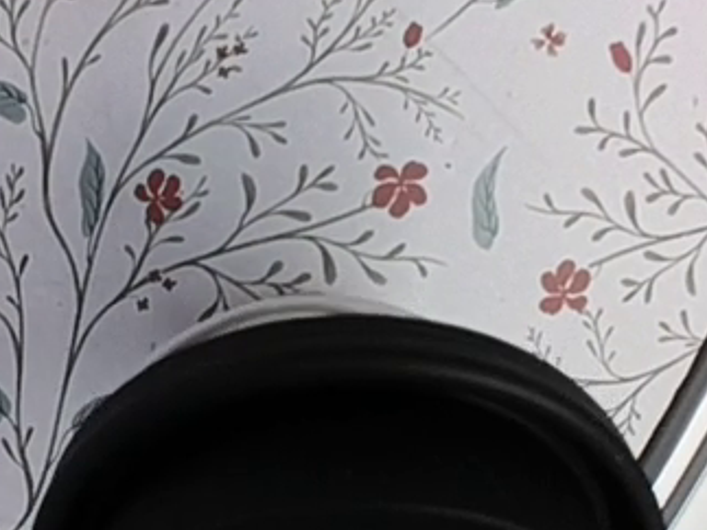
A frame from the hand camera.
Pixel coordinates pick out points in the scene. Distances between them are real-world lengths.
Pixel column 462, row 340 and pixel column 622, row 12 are 0.192m apart.
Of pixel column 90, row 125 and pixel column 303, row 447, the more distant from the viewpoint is pixel column 90, row 125.
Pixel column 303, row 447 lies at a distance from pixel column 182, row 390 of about 0.015m.
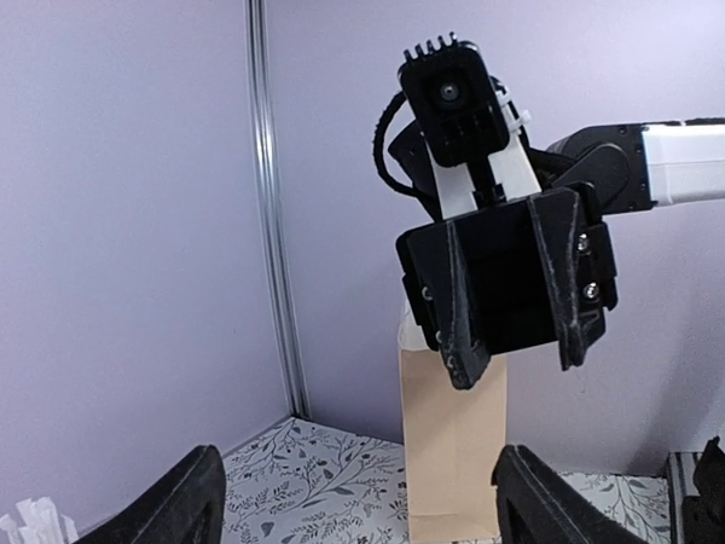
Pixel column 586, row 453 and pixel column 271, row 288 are 0.667m apart.
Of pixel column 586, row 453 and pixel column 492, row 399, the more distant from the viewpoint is pixel column 586, row 453.
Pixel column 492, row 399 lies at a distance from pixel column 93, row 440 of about 0.556m.
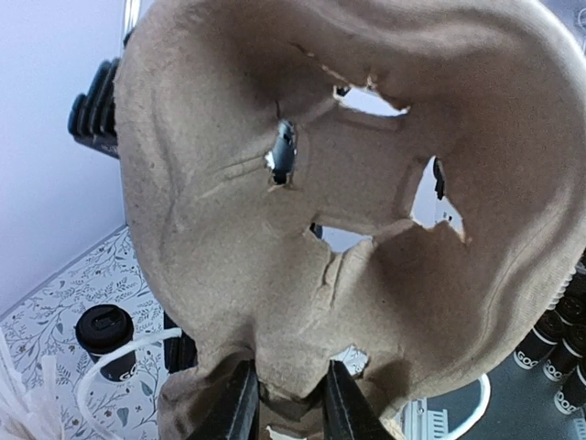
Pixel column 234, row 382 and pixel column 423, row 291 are 0.059m apart.
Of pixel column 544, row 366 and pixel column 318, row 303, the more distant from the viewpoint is pixel column 544, row 366.
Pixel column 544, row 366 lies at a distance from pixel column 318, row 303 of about 0.776m.
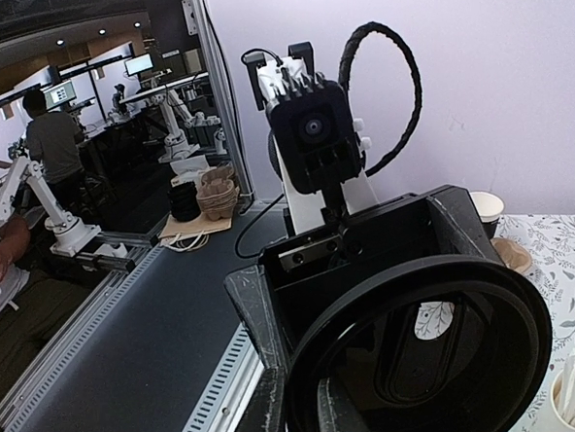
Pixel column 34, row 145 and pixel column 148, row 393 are 2.387m apart.
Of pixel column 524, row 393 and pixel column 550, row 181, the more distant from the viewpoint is pixel column 550, row 181.
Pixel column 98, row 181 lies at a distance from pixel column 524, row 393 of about 3.843m.
